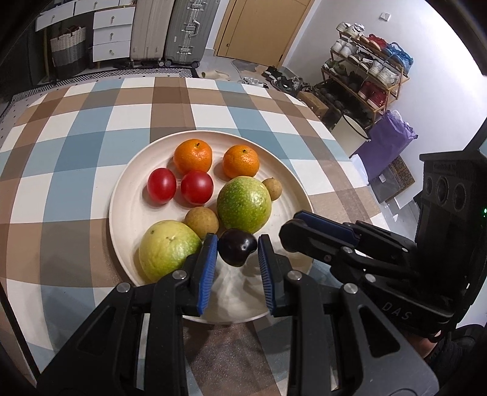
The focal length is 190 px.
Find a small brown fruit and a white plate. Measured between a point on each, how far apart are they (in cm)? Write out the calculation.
Small brown fruit: pixel (200, 219), depth ≈ 14.7 cm
White plate: pixel (237, 300), depth ≈ 13.9 cm
Gap across the image ≈ 7.6 cm
Depth gap = 14.7 − 13.9 = 0.8 cm
Straight-line distance = √(gap across the image² + depth gap²) = √(7.6² + 0.8²) = 7.6 cm
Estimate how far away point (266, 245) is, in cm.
10.7
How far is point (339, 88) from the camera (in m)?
1.314
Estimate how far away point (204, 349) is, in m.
0.109
